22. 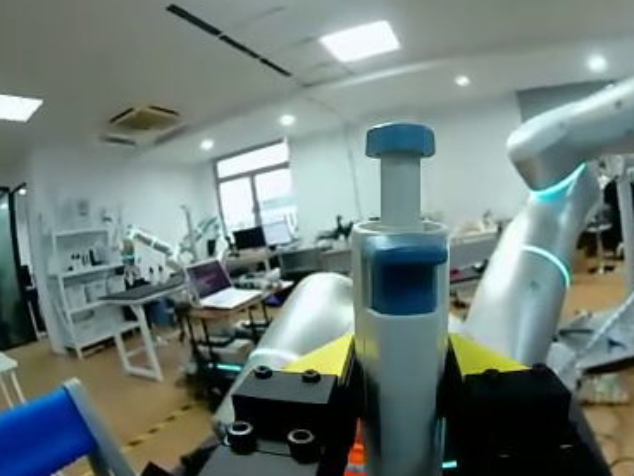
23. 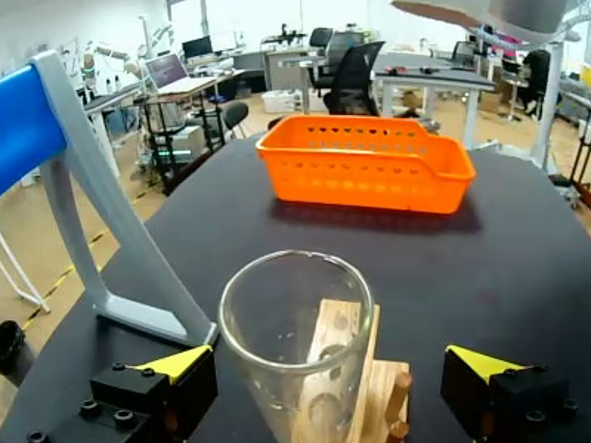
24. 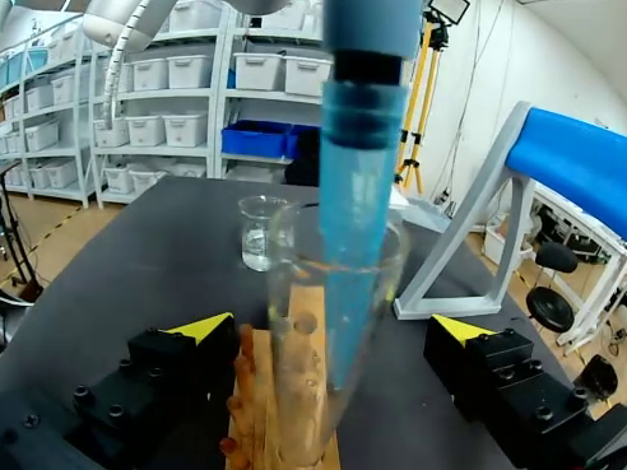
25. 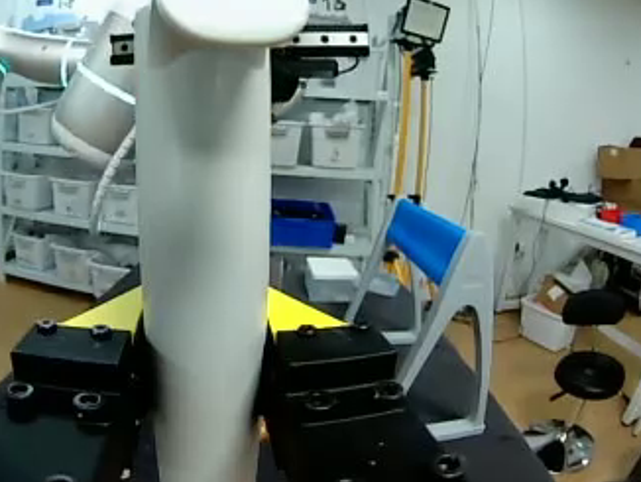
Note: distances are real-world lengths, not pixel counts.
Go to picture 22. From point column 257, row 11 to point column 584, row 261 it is 4.34 metres.
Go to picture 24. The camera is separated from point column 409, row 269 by 0.39 metres.
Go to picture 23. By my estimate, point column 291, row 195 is 0.45 metres from the camera.
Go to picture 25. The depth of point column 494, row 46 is 2.66 metres.
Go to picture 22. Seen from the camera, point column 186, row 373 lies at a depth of 2.84 metres.
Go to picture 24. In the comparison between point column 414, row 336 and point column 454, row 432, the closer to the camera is point column 454, row 432.
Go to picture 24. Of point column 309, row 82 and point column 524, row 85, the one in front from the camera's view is point column 309, row 82.
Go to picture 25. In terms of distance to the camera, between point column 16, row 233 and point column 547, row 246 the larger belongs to point column 547, row 246.
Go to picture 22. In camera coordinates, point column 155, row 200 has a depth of 5.38 metres.
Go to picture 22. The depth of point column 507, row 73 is 3.72 metres.
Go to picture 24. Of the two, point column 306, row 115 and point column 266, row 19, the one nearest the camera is point column 266, row 19.
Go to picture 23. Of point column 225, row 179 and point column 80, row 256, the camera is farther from point column 225, row 179.
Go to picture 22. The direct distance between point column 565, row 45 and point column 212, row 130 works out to 4.42 metres.
